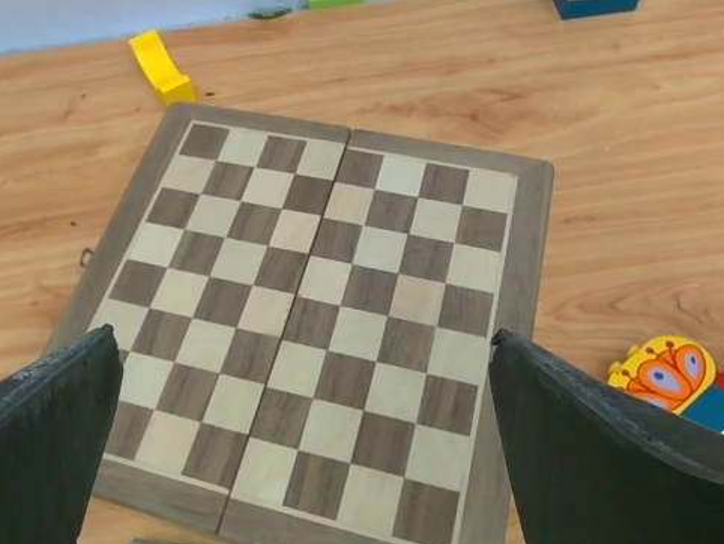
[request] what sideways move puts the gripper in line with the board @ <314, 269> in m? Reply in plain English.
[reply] It's 0.003 m right.
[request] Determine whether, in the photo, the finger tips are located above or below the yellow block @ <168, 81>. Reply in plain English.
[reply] In the photo, the finger tips are below the yellow block @ <168, 81>.
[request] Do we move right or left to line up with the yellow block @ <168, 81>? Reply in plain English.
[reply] It's left for the yellow block @ <168, 81>.
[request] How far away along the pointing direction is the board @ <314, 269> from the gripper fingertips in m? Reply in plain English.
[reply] Approx. 0.181 m.
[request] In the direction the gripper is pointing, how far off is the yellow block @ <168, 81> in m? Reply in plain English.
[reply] It's 0.382 m.
